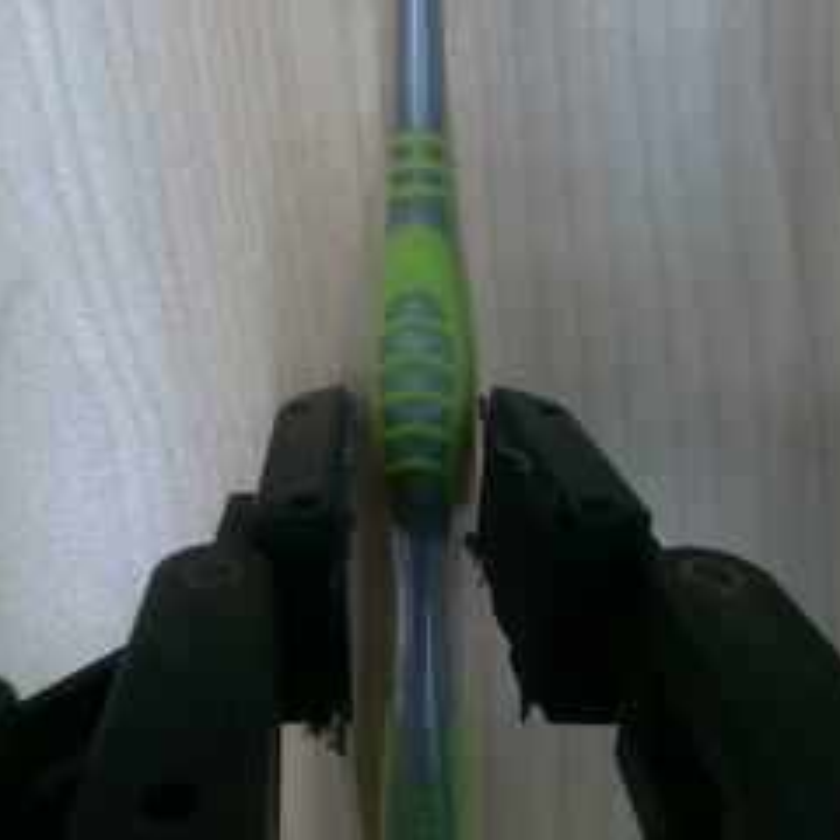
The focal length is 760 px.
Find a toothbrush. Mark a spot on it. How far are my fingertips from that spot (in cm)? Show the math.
Where the fingertips would meet: at (402, 463), depth ≈ 11.2 cm
Toothbrush: at (421, 372), depth ≈ 8.7 cm
Forward = object depth − fingertip depth = 8.7 − 11.2 = -2.5 cm
Right of the fingertips ≈ 0.0 cm
Down from the fingertips ≈ -1.2 cm
Distance = √(forward² + right² + down²) = √((-2.5)² + 0.0² + (-1.2)²) = 2.8 cm
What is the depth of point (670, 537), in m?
0.118
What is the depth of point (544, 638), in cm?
7.6
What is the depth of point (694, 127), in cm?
10.8
